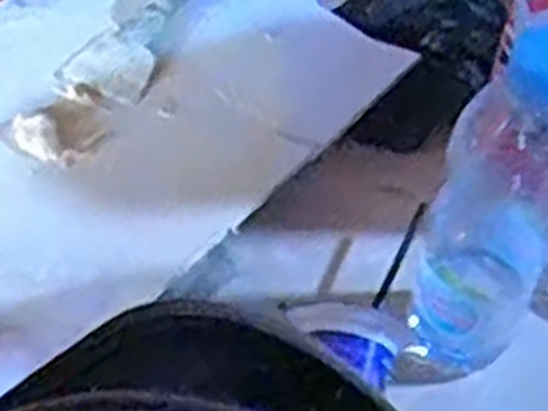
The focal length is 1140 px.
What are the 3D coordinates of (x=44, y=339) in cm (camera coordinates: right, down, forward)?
(-13.1, 7.7, 65.7)

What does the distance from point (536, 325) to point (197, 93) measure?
0.893 feet

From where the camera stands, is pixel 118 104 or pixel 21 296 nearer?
pixel 21 296

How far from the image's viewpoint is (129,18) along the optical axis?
81.4 cm

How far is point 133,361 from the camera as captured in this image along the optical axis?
1.418 ft

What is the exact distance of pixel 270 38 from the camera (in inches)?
31.34

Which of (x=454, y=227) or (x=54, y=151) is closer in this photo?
(x=454, y=227)

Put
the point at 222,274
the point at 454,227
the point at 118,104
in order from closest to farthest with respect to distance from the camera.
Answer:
the point at 454,227 → the point at 222,274 → the point at 118,104

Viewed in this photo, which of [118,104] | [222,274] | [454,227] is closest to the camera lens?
[454,227]

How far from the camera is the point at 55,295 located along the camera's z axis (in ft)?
2.232

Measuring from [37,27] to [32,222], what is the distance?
174 mm

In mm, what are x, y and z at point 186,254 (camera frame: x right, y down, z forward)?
(-53, 30, 691)

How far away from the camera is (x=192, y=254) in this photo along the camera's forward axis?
69.0cm

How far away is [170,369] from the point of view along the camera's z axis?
43.0 cm

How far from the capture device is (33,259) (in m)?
0.701

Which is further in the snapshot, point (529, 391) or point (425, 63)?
point (425, 63)

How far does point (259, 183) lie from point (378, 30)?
181mm

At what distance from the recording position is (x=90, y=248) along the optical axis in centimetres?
70.5

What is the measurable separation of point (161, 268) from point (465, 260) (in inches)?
7.16

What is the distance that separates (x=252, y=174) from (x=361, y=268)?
0.303 ft

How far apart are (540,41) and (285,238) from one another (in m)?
0.249

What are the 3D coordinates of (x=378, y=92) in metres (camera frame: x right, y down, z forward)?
(0.073, -0.079, 0.793)

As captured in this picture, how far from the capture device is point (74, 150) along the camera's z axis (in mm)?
755
